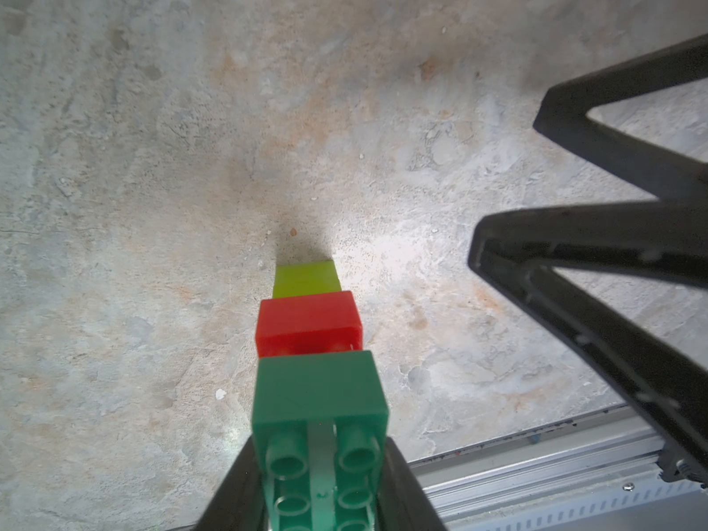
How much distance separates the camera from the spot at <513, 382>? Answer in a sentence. As far as I can tell, the spot at <513, 382> is 0.223 m from the camera.
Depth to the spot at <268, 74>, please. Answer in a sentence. From the lens, the spot at <268, 74> is about 0.116 m away.
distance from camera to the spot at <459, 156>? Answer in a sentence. From the lens, the spot at <459, 156> is about 0.144 m away.
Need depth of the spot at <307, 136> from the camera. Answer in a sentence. The distance between the lens and the spot at <307, 136> is 0.128 m.
